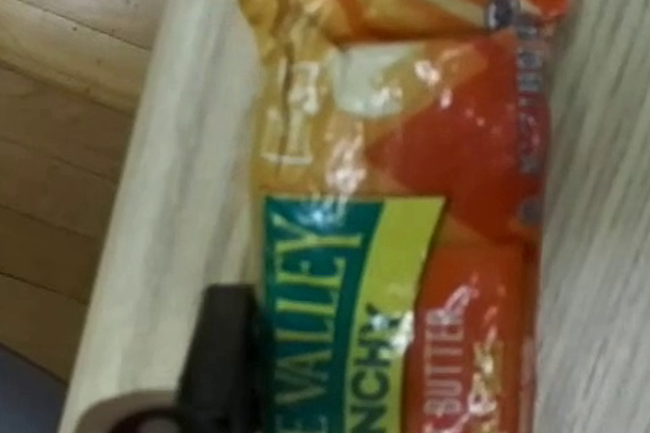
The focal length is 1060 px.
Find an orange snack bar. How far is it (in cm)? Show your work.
Position in the image: (406, 170)
Endpoints: (257, 227), (540, 255)
Span in pixels = √((540 − 257)² + (255 − 227)²) = 284 px
Physical span ≈ 4.1 cm
Distance = focal length × physical span ÷ span in pixels = 1060 × 4.1 ÷ 284 = 15.3 cm
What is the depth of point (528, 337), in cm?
15.8
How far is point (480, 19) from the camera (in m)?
0.144
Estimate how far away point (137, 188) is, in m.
0.165
